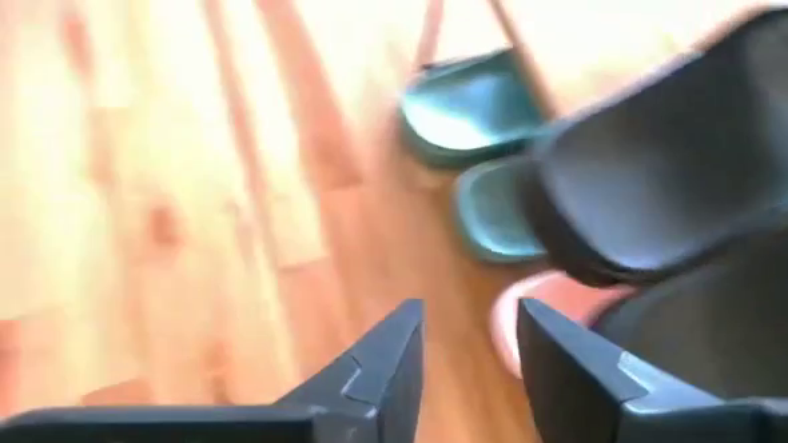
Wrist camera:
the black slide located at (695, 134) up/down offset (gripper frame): up by 1.3 inches
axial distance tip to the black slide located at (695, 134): 4.4 inches
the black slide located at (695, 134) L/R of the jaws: right
